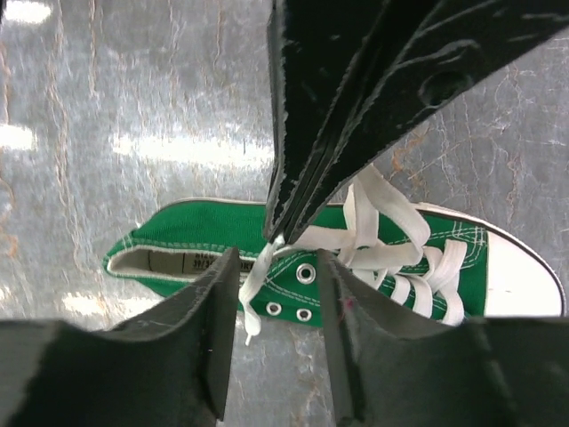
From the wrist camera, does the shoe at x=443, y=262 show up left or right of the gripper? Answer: Right
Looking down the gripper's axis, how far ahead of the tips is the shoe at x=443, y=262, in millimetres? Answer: 18 mm
